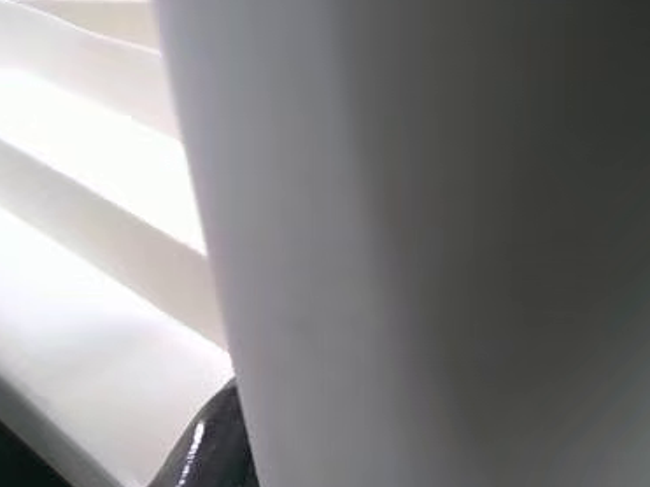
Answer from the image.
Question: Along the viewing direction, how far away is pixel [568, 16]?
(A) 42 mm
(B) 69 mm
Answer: A

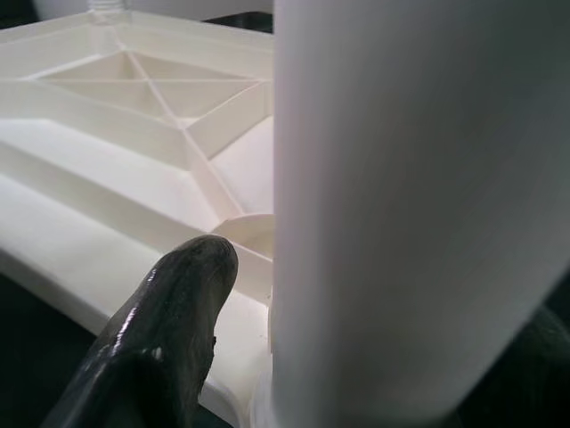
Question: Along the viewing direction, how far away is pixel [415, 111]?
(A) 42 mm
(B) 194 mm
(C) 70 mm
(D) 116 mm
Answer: A

